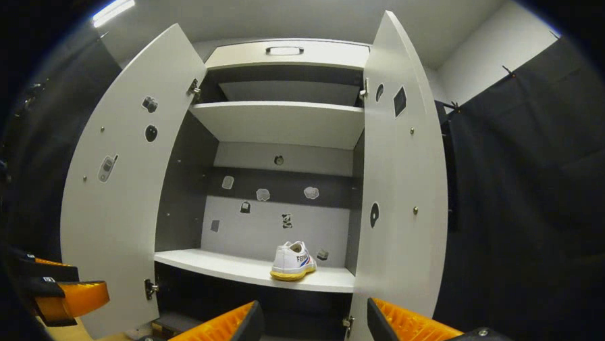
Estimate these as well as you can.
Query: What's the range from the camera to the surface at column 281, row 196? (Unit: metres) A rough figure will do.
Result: 0.71 m
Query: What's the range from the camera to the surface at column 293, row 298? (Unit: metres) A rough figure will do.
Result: 0.54 m
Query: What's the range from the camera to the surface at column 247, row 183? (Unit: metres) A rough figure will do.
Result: 0.73 m
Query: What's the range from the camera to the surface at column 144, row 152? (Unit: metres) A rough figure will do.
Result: 0.38 m
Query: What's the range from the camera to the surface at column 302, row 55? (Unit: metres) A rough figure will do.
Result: 0.57 m
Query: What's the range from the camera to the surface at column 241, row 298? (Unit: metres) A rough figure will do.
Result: 0.54 m
